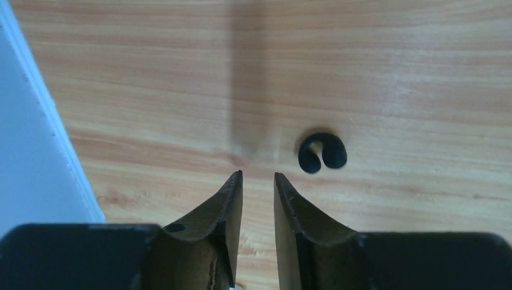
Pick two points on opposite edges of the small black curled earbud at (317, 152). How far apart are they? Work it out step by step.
Physical size ≈ 2.6 cm
Endpoints: (298, 156), (344, 147)
Size in pixels = √((344 - 298)² + (156 - 147)²) = 47 px
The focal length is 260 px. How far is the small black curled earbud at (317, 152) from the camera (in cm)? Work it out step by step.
Distance from the camera = focal length × physical size / size in pixels = 260 × 2.6 / 47 = 14.4 cm
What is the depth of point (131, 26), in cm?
12.6
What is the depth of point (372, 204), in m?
0.170
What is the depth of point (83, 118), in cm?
16.2
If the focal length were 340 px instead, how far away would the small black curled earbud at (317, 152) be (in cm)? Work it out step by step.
Distance from the camera = focal length × physical size / size in pixels = 340 × 2.6 / 47 = 18.8 cm
